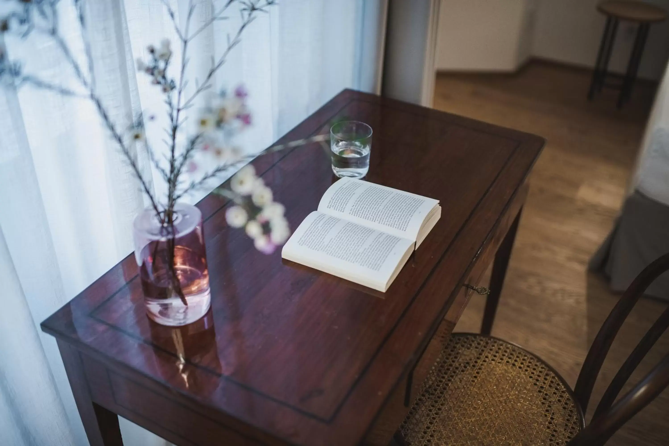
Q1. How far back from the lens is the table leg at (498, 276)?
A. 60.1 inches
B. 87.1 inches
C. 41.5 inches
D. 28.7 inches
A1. B. 87.1 inches

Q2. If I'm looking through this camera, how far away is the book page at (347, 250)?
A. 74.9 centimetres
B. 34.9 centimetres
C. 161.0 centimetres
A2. C. 161.0 centimetres

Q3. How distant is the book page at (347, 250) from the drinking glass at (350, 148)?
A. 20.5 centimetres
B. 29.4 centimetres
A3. B. 29.4 centimetres

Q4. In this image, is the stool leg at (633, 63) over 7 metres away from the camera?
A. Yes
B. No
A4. B. No

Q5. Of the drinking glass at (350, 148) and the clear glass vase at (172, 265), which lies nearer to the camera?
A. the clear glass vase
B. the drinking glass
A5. A. the clear glass vase

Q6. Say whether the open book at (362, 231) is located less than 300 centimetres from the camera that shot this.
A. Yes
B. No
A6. A. Yes

